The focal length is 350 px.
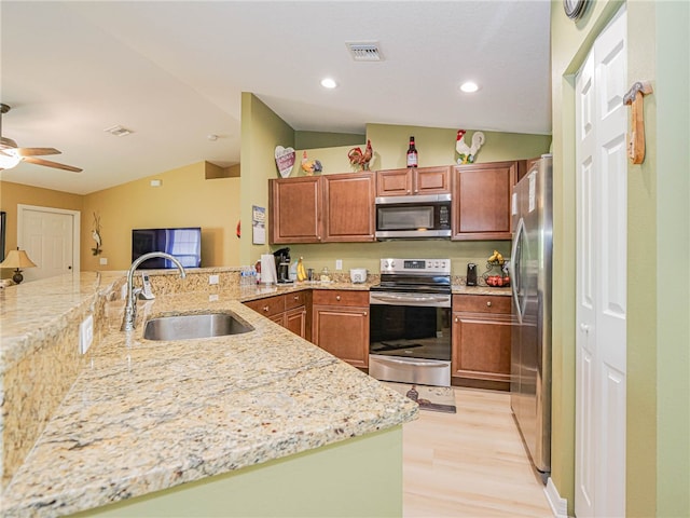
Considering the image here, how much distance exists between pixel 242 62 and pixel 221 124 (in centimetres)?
195

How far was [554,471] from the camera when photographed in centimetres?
165

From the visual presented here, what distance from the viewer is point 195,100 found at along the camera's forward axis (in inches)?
154

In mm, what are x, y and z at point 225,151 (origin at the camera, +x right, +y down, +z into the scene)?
(-1944, -1751, 5676)

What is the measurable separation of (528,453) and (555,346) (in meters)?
0.82

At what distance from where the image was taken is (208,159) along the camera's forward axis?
6.01 metres

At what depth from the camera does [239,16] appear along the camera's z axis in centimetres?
225

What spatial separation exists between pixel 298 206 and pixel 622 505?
3.32 meters

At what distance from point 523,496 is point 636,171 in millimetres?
1600

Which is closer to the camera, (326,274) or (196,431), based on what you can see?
(196,431)

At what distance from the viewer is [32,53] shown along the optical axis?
2.82 m

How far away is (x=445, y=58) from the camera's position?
2309 millimetres

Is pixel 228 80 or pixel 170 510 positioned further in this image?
pixel 228 80

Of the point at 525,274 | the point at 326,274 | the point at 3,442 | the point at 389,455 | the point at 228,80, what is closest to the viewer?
the point at 3,442

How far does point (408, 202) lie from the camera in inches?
135

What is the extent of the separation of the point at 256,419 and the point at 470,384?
112 inches

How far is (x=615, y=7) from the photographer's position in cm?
114

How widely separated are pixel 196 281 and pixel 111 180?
15.3ft

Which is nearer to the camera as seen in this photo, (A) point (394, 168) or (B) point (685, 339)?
(B) point (685, 339)

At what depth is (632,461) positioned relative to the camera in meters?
0.97

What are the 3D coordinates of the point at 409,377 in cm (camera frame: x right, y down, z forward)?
(58, 106, 314)

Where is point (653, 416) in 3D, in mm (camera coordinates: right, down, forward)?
(766, 389, 863)

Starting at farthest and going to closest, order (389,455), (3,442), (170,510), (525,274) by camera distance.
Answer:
1. (525,274)
2. (389,455)
3. (170,510)
4. (3,442)
